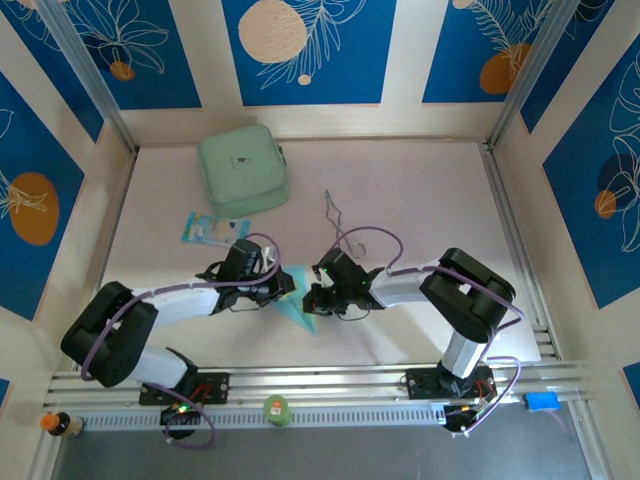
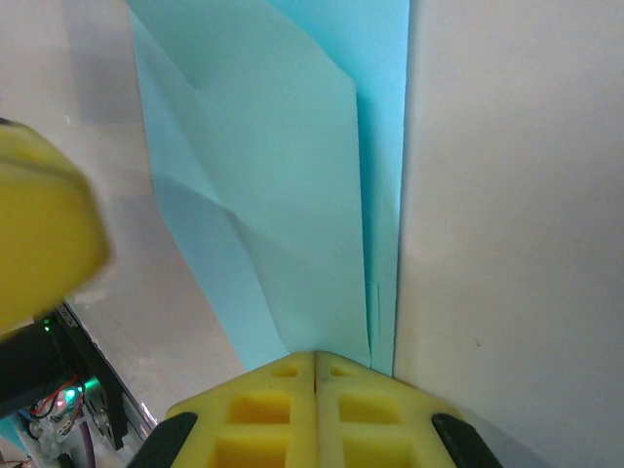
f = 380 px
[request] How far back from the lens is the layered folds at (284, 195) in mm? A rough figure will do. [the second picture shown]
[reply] 88 mm
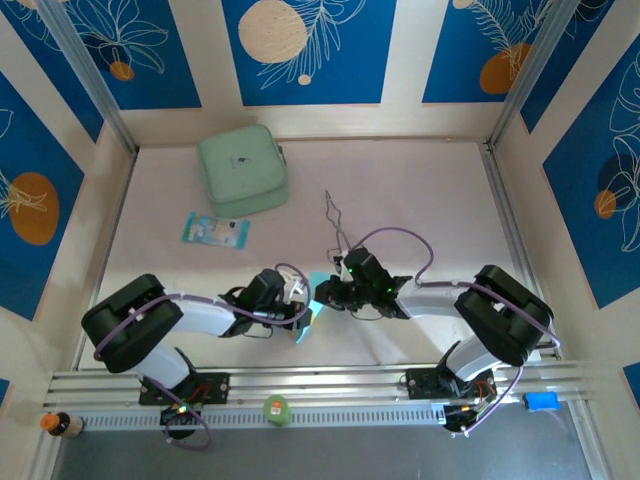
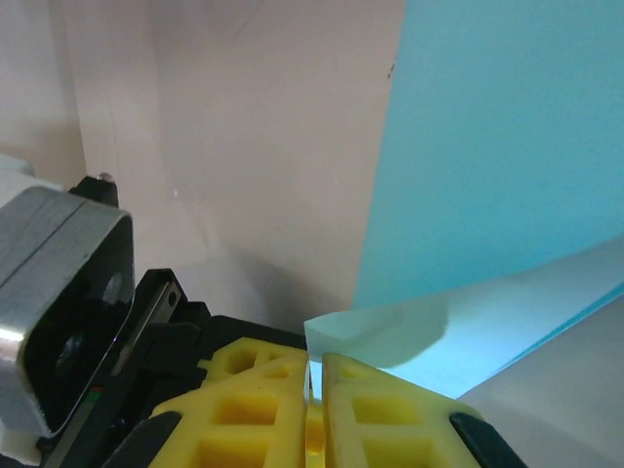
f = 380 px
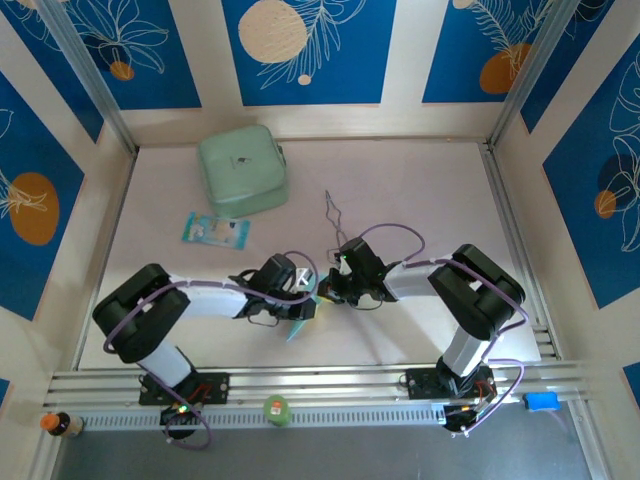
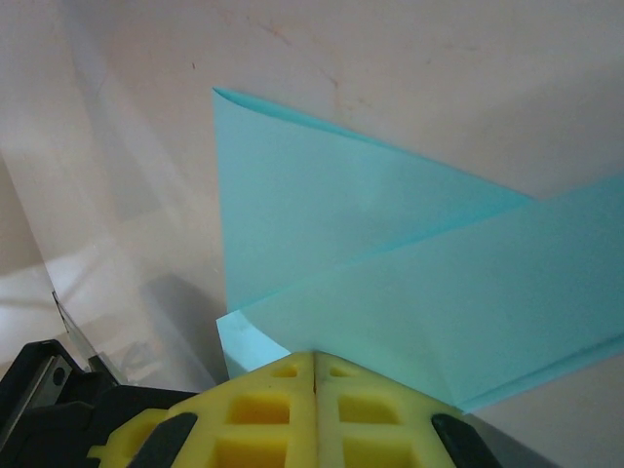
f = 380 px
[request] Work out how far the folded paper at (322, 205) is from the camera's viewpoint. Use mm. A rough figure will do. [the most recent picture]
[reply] 76 mm
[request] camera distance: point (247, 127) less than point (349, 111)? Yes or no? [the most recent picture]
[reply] no
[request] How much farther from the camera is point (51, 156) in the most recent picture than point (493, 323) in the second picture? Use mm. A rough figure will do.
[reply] 201 mm
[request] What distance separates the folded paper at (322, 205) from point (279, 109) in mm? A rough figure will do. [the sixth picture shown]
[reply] 21 mm
